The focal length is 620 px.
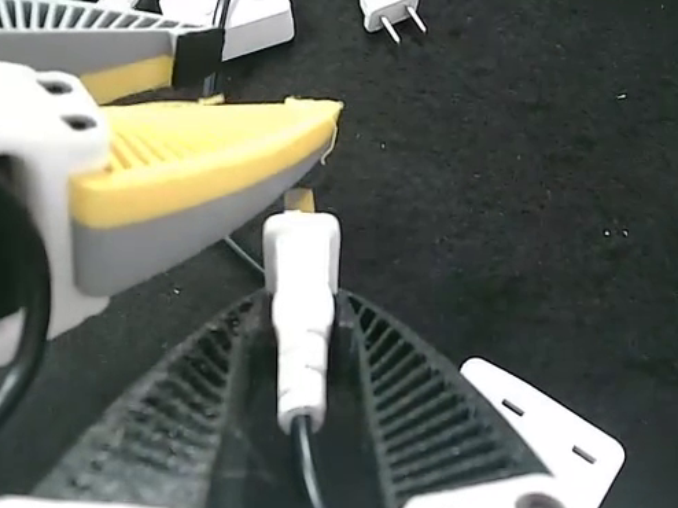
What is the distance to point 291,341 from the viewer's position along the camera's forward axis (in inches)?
4.65

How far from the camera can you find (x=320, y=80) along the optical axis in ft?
0.827

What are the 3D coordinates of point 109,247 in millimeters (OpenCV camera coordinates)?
(-36, -1, 97)

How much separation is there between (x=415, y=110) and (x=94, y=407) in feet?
0.517

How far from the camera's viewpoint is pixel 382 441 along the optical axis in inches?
3.58

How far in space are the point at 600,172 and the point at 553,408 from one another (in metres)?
0.099

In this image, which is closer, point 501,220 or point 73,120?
point 73,120

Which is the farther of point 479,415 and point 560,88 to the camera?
point 560,88

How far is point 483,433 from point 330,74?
0.191 m

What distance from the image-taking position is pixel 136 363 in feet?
0.683

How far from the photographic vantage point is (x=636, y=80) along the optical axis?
25.0 centimetres

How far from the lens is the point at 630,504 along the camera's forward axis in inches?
7.35

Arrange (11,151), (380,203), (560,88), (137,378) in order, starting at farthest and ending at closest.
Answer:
(560,88) → (380,203) → (137,378) → (11,151)

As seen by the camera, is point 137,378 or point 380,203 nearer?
point 137,378

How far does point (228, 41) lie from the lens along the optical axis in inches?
9.56

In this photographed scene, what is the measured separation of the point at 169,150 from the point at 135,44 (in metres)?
0.052

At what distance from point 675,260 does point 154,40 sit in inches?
7.26

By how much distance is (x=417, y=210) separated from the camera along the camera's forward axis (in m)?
0.228

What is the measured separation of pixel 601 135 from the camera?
0.787 ft

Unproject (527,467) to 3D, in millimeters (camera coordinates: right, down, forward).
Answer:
(26, 29, 86)

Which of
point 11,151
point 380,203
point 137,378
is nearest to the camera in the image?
point 11,151

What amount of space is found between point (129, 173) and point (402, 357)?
55 millimetres

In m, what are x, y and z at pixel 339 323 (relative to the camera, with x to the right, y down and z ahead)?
(0.000, 0.014, 0.123)
